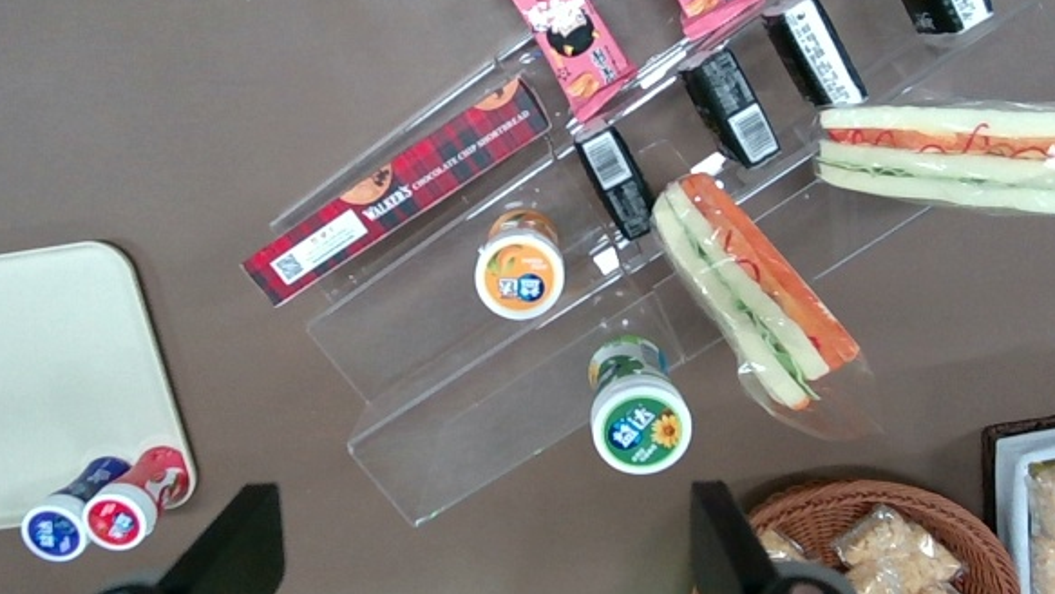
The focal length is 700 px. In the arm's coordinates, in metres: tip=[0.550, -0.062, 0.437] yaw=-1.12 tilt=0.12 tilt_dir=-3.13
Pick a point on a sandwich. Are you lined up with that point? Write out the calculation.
Sandwich: pixel (988, 156)
Going straight down, the gripper lands at: (554, 190)
Gap right in the picture ≈ 0.229 m
Gap up in the picture ≈ 0.047 m
Picture right, in the arm's axes = (cos(yaw), sin(yaw)) = (cos(-1.12), sin(-1.12)) = (0.436, -0.900)
Picture up, in the arm's axes = (-sin(yaw), cos(yaw)) = (0.900, 0.436)
Move = gap right × picture right + gap up × picture up = 0.229 × (0.436, -0.900) + 0.047 × (0.900, 0.436) = (0.142, -0.186) m
New position = tip + move = (0.550, -0.062) + (0.142, -0.186) = (0.692, -0.248) m
Distance to move = √(0.142² + (-0.186)²) = 0.234 m
Lined up (within 0.02 m)? 0.234 ≥ 0.02, so no
